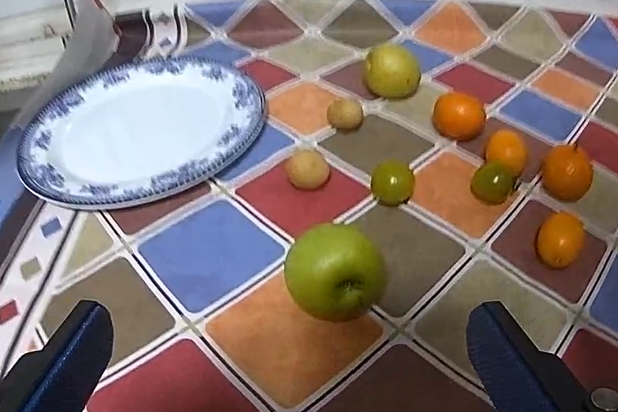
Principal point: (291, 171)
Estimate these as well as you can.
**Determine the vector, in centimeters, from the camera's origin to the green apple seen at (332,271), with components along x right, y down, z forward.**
(2.0, 4.3, 20.6)

